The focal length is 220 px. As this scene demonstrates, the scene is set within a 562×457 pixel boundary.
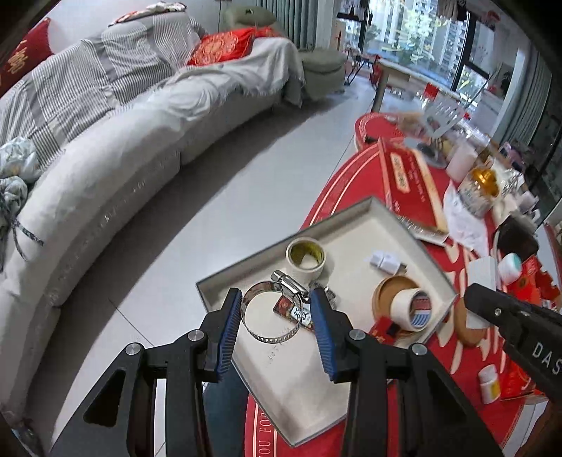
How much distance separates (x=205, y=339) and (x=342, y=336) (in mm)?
53

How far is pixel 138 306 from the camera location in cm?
64.6

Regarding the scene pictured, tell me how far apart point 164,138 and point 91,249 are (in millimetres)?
457

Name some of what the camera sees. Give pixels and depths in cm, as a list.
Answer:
- shallow white tray (394, 225): 29.5 cm
- hose clamp (272, 311): 24.3 cm

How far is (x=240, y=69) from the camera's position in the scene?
2.707 ft

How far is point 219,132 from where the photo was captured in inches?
36.61

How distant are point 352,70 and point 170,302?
139.45 inches

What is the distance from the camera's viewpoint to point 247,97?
0.913 metres

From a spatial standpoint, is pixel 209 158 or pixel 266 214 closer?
pixel 266 214

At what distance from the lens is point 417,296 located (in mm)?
222

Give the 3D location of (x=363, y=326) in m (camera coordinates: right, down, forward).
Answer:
(0.106, 0.104, 0.231)

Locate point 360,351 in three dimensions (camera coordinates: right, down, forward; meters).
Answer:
(0.030, 0.039, 0.065)

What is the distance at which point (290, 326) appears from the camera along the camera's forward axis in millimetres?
233

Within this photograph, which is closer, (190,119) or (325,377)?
(325,377)

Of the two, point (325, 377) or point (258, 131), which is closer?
point (325, 377)

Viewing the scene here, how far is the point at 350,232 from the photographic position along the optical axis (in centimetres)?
30.9

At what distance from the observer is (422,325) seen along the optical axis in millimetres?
202

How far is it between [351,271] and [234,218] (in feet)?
2.202
